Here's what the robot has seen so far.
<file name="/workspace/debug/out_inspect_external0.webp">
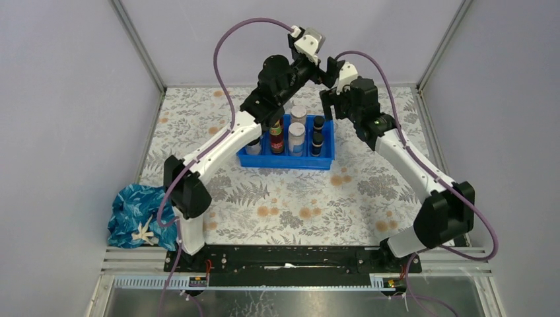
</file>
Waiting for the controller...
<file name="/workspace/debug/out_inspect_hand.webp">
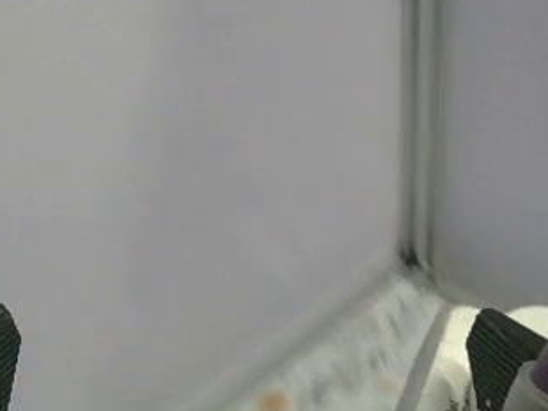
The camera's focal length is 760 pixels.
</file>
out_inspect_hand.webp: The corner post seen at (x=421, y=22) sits 0.716 m from the camera.
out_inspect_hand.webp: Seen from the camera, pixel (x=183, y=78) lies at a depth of 0.555 m.
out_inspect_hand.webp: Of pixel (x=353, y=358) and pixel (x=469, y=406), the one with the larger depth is pixel (x=353, y=358).
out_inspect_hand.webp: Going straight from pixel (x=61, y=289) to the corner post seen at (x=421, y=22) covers 0.408 m.
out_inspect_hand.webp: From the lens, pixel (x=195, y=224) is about 0.621 m away.
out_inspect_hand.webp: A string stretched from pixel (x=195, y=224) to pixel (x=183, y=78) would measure 0.126 m.
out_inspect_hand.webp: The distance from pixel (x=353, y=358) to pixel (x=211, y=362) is 0.137 m.
